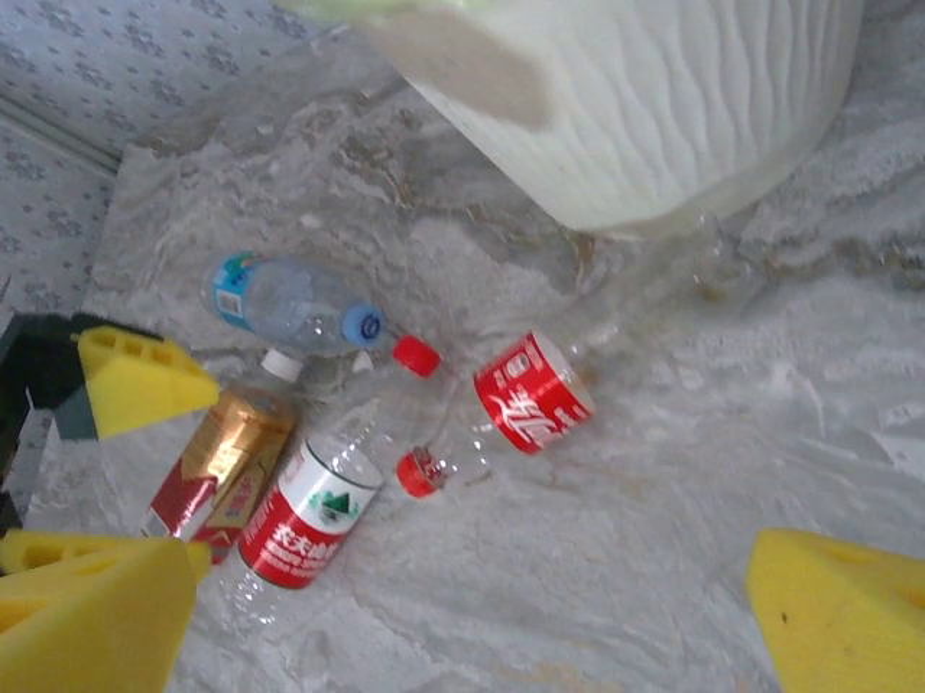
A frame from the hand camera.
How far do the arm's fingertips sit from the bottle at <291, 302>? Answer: 0.388 m
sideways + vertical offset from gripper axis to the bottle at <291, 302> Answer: left 0.137 m / down 0.087 m
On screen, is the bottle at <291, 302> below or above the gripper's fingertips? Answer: above
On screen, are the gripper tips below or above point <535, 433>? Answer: below
